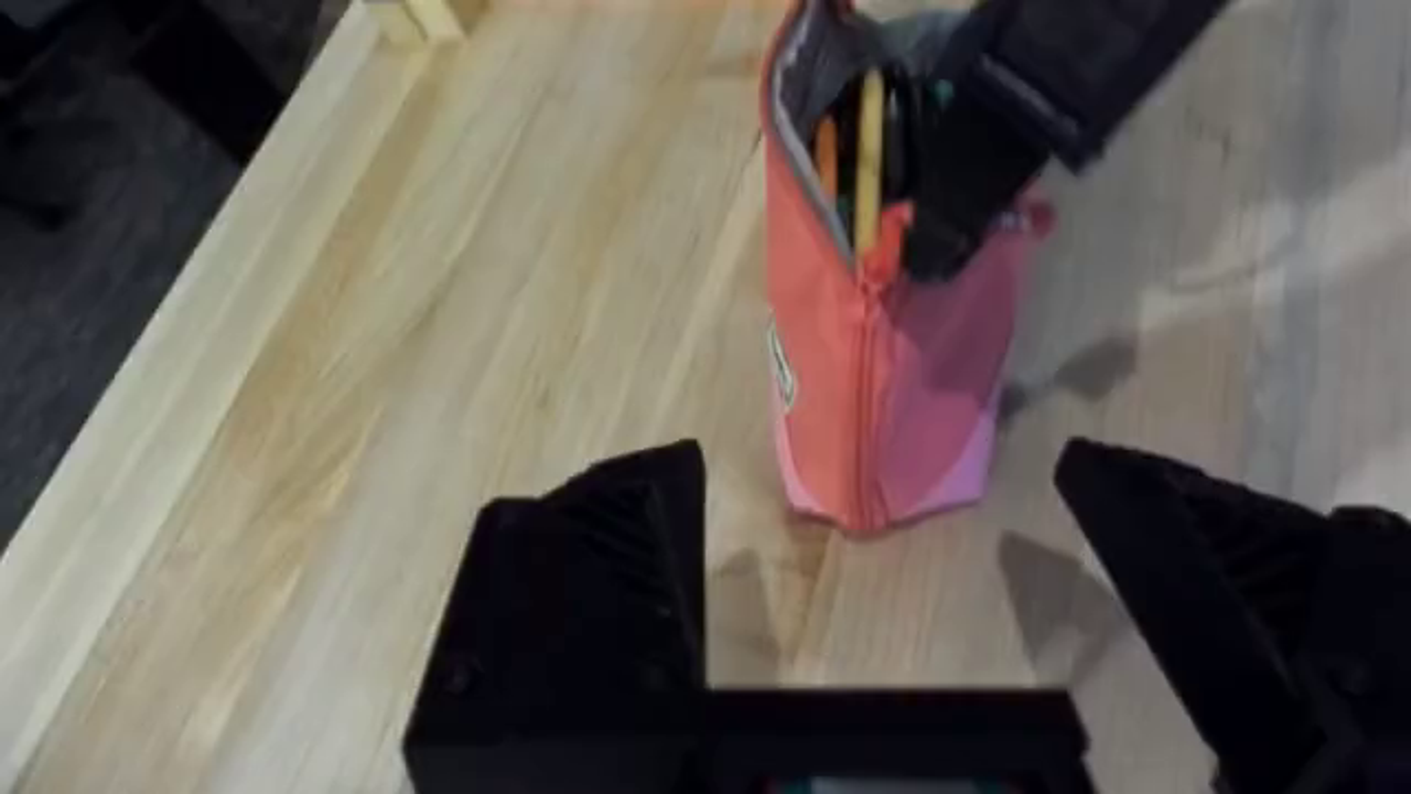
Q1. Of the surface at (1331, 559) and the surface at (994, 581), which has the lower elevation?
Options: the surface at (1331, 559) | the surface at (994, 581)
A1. the surface at (994, 581)

